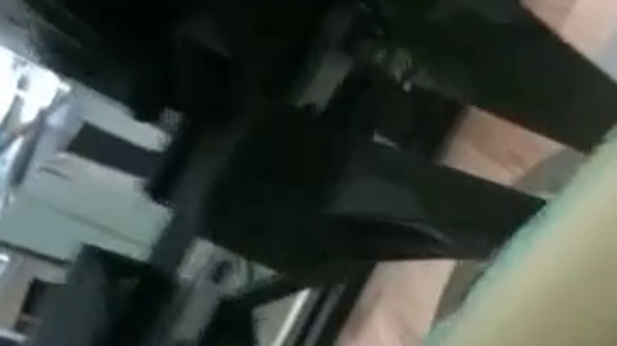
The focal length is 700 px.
Seen from the camera, the surface at x=297, y=190 lies at a depth of 13.8 cm.
Subtracting the depth of the surface at x=446, y=7 from that of the surface at x=56, y=246 gives 428.3 cm.
The direct distance between the surface at x=446, y=7 and the surface at x=594, y=276 works out to 7.1 cm.
From the viewpoint of this photo, the surface at x=201, y=87 is 15.1 cm away.
The surface at x=201, y=87 and the surface at x=598, y=183 sit about 8.6 cm from each other.
